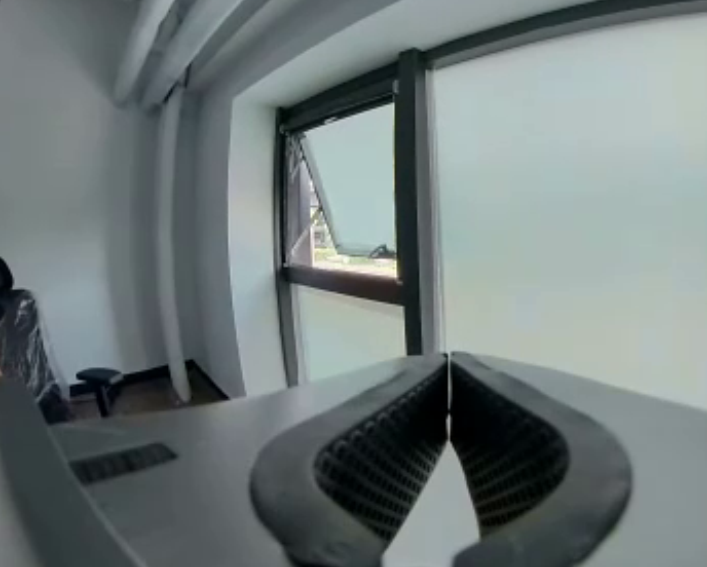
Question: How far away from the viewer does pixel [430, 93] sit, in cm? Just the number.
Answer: 90.4

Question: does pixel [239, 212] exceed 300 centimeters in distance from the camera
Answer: No.

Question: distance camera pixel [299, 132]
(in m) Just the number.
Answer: 1.455

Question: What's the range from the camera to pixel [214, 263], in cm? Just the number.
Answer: 169.9

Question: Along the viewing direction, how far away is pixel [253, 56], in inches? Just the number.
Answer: 46.3

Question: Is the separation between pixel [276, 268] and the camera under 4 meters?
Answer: Yes.

